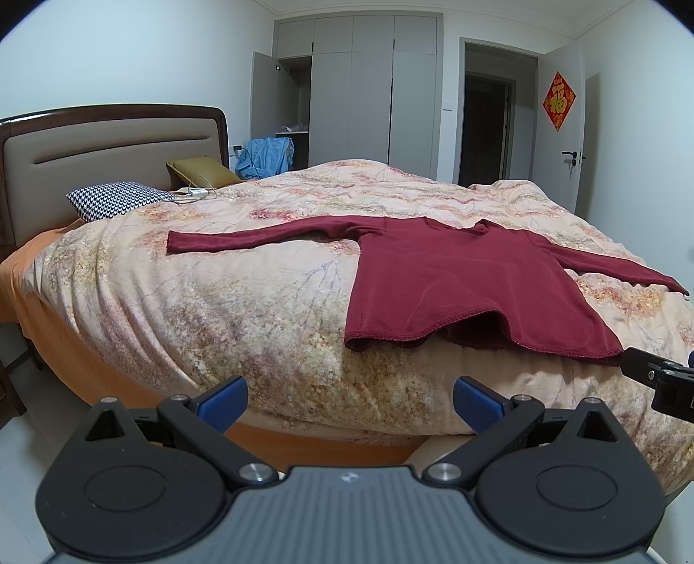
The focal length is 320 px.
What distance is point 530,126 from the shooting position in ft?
11.24

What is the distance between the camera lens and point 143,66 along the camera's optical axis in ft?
4.44

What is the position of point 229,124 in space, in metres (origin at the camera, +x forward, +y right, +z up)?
(2.438, -1.090, 1.580)

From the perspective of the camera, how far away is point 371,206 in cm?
92.4

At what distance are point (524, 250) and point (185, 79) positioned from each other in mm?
2526

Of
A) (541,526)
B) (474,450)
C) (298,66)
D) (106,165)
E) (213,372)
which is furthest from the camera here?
(298,66)

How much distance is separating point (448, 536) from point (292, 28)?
3971mm

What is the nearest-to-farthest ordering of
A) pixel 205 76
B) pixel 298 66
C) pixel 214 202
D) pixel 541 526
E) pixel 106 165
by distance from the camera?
1. pixel 541 526
2. pixel 214 202
3. pixel 106 165
4. pixel 205 76
5. pixel 298 66

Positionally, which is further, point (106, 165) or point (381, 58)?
point (381, 58)

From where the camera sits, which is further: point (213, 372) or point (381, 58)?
point (381, 58)

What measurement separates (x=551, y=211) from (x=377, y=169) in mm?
1061

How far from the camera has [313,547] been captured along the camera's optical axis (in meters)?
0.04

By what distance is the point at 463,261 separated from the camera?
50.1cm

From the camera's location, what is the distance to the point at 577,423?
7.0 cm

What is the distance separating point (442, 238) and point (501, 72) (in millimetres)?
4267

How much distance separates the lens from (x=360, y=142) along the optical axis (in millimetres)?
2970

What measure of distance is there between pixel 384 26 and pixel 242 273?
11.098 feet

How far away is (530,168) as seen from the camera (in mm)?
2813

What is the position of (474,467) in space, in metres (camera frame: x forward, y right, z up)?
(0.061, 0.027, -0.037)

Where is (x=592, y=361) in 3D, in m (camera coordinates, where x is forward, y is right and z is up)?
(0.304, 0.292, -0.073)

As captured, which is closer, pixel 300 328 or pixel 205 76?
pixel 300 328

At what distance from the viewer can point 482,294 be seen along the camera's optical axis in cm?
39.4

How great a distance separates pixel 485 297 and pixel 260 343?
28.0 cm
